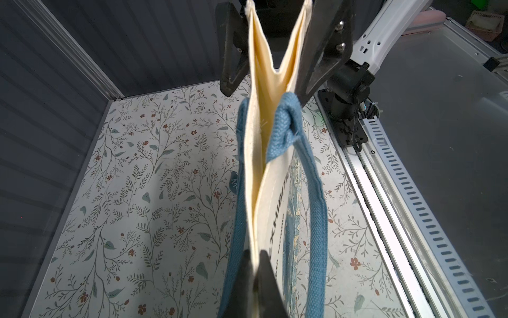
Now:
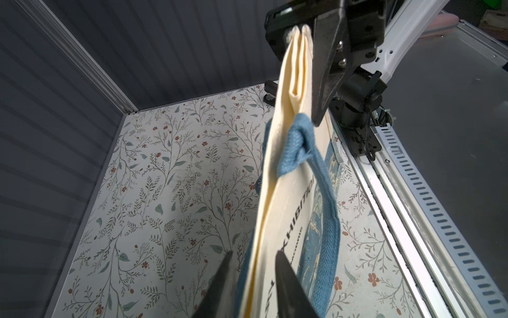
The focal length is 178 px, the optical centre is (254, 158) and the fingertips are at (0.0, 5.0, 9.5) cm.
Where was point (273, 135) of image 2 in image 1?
[251, 114]
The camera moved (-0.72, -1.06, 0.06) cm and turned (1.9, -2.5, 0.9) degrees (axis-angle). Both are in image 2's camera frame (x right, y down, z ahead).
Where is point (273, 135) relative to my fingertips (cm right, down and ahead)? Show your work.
Same point in image 1: (251, 114)
Lens distortion: small, but non-square pixels can throw off triangulation
Estimated depth ≈ 10.2 cm
Right of the camera = (x - centre x) * depth / focal length = (273 - 254) * 10.2 / 178 = 1.1 cm
Down from the camera = (y - centre y) * depth / focal length = (135 - 158) * 10.2 / 178 = -1.3 cm
From the fingertips = (right, down, depth) - fingertips = (1.1, -1.3, 10.2) - (0.0, 5.0, 9.5) = (1.1, -6.3, 0.7) cm
Between the fingers? no
